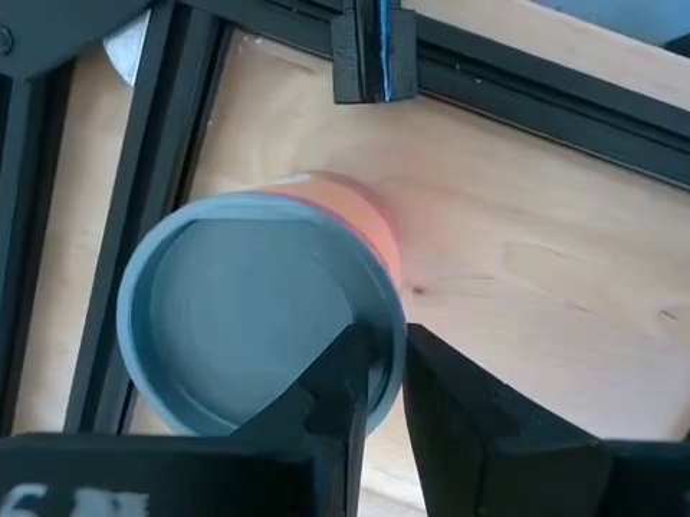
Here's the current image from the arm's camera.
Q1. Left/right offset of the pink-labelled can located at column 265, row 267 with respect to the end effector?
A1. Left by 27 millimetres.

Q2. Would the jaws have to travel up or down in the wrist-cam image to be aimed directly at the pink-labelled can located at column 265, row 267?
A2. Up.

Q3. Tell me whether the black frame rail located at column 516, row 88 sits left of the fingers.
A3. No.

Q4. Distance the end effector must still advance to come level with the black frame rail located at column 516, row 88?
A4. 47 millimetres.

